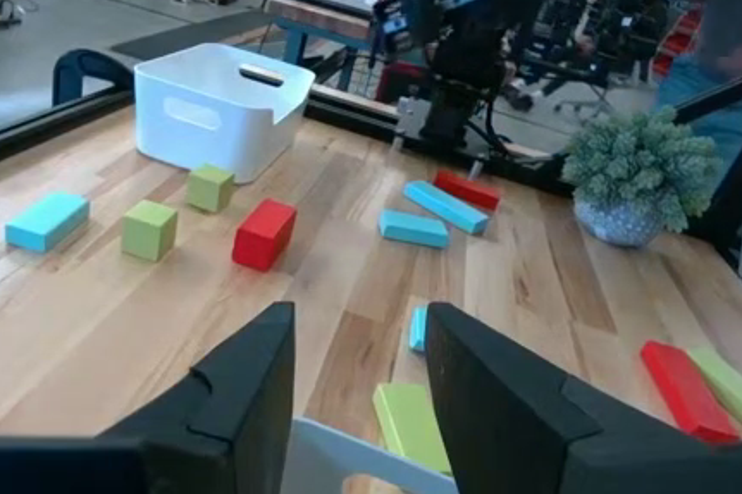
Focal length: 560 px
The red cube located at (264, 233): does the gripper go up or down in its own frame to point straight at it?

down

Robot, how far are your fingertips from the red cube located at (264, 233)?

0.301 meters

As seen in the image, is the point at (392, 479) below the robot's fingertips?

yes

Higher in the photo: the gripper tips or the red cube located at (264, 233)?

the red cube located at (264, 233)

